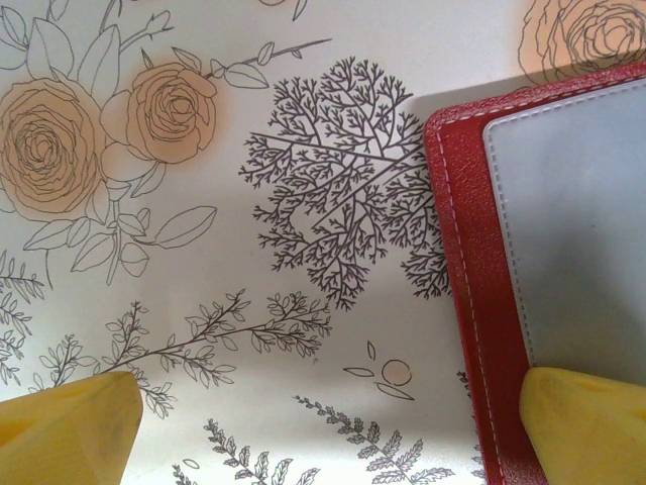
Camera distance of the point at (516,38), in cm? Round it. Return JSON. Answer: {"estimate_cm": 9}
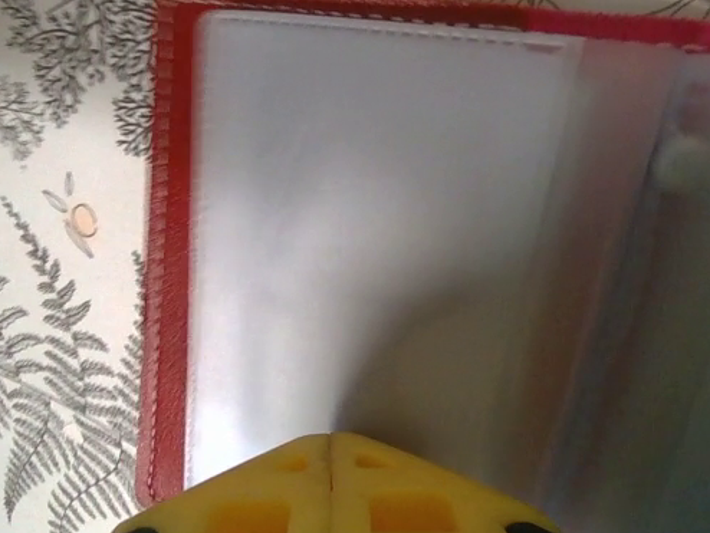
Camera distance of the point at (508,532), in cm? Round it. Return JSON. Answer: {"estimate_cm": 6}
